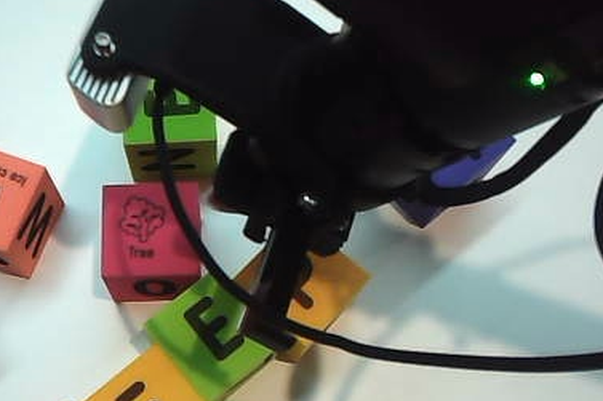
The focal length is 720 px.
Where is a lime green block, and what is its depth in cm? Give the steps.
Position in the image: (195, 326)
Edge pixels: (176, 298), (246, 378)
Apparent size = sqrt((246 - 176)^2 + (378 - 298)^2) = 106 px
True size: about 5.2 cm
Distance = focal length * true size / apparent size = 720 * 5.2 / 106 = 35.3 cm
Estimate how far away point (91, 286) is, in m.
0.415
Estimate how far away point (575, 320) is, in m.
0.409
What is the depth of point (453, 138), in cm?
21.3
